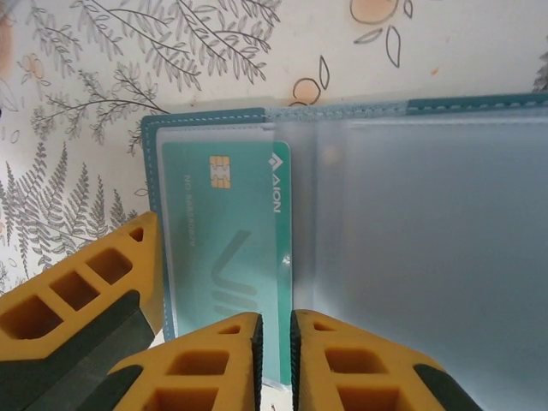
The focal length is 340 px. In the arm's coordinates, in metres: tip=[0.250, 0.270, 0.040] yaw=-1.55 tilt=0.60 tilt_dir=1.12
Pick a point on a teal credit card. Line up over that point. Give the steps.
Teal credit card: at (225, 190)
Where the gripper would land: (309, 298)
Error right in the image ≈ -0.031 m
Error up in the image ≈ 0.034 m
Image right, in the arm's axes = (cos(yaw), sin(yaw)) = (cos(-1.55), sin(-1.55)) = (0.021, -1.000)
Image up, in the arm's axes = (-sin(yaw), cos(yaw)) = (1.000, 0.021)
Move = error right × image right + error up × image up = -0.031 × (0.021, -1.000) + 0.034 × (1.000, 0.021) = (0.033, 0.032) m
Goal = tip + move = (0.250, 0.270) + (0.033, 0.032) = (0.283, 0.302) m
Length of the move = √(0.033² + 0.032²) = 0.046 m
Lined up already (within 0.02 m)? 0.046 ≥ 0.02, so no
